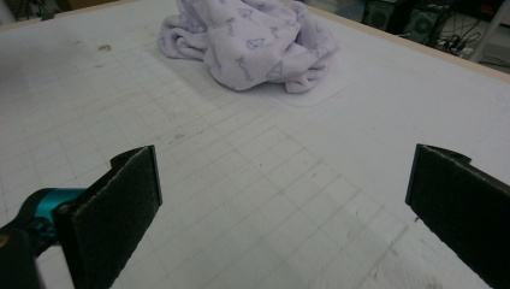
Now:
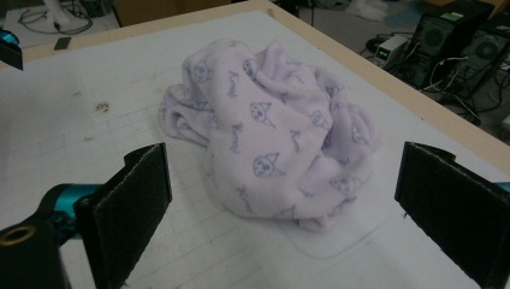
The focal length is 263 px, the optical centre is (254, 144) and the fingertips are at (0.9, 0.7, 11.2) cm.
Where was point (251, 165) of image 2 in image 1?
[244, 44]
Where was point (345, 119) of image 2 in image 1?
[310, 22]
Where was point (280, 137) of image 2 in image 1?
[263, 30]
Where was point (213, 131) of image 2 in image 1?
[211, 30]
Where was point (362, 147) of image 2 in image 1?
[325, 33]
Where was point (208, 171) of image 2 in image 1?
[210, 64]
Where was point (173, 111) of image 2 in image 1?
[172, 33]
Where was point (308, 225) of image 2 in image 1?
[293, 86]
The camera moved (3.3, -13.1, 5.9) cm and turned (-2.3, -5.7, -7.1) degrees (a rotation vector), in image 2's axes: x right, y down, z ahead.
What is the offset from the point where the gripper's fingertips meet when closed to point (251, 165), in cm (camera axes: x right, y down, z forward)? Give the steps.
In image 1: (244, 44)
Lens distortion: small
Without the rotation = (244, 44) rotated by (2.3, 5.7, 7.1) degrees = (284, 33)
Shift in y = 33 - 165 = -132 px
Pixels from centre = 33 - 144 = -111 px
Depth = (focal length * move down - pixels from centre * move ahead) / shift = (263 * (-13.1) - (-111) * 5.9) / (-132) = (-3445.3 - (-654.9)) / (-132) = -2790.4 / (-132) = 21.1 cm
Right of the camera = (x - centre x) * depth / focal length = (251 - 254) * 21.1 / 263 = -0.2 cm
Down from the camera = (y - centre y) * depth / focal length = (165 - 144) * 21.1 / 263 = 1.7 cm
Offset = (right, down, depth) - fingertips = (-0.2, 1.7, 21.1) - (0.9, 0.7, 11.2) = (-1.1, 1.0, 9.9) cm
Between the fingers? no
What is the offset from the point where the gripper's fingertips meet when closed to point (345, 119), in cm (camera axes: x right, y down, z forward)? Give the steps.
In image 1: (310, 22)
Lens distortion: small
Without the rotation = (310, 22) rotated by (2.3, 5.7, 7.1) degrees = (356, 15)
Shift in y = 15 - 119 = -104 px
Pixels from centre = 15 - 144 = -129 px
Depth = (focal length * move down - pixels from centre * move ahead) / shift = (263 * (-13.1) - (-129) * 5.9) / (-104) = (-3445.3 - (-761.1)) / (-104) = -2684.2 / (-104) = 25.8 cm
Right of the camera = (x - centre x) * depth / focal length = (345 - 254) * 25.8 / 263 = 8.9 cm
Down from the camera = (y - centre y) * depth / focal length = (119 - 144) * 25.8 / 263 = -2.5 cm
Offset = (right, down, depth) - fingertips = (8.9, -2.5, 25.8) - (0.9, 0.7, 11.2) = (8.0, -3.2, 14.6) cm
Between the fingers? no
